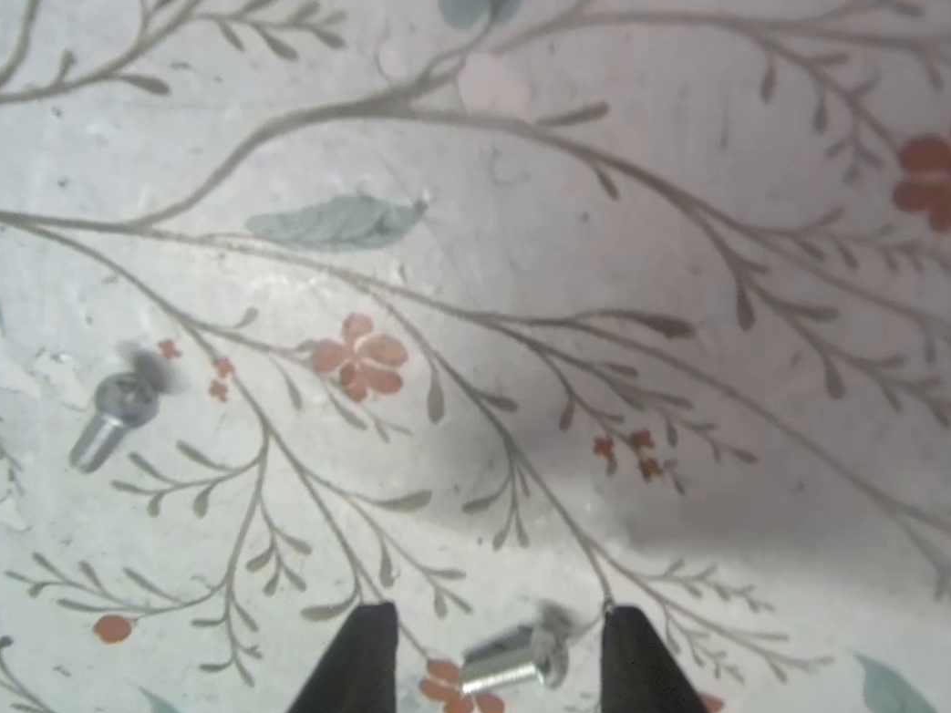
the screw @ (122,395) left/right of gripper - Left
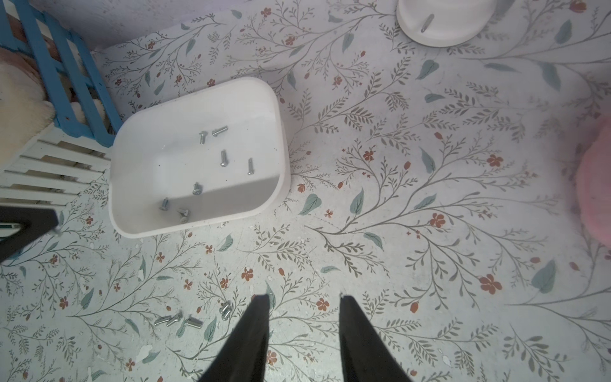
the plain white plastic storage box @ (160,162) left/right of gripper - Left
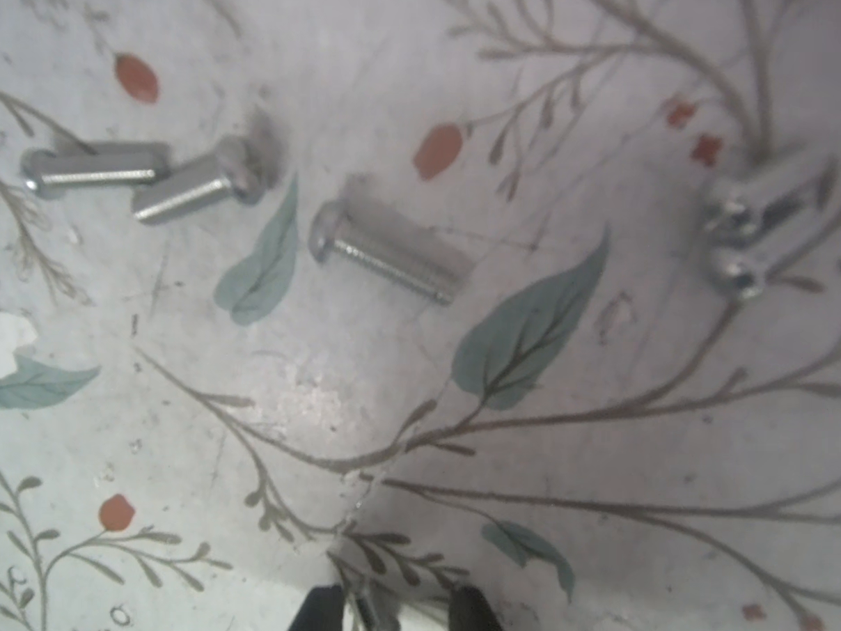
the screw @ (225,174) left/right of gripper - Left
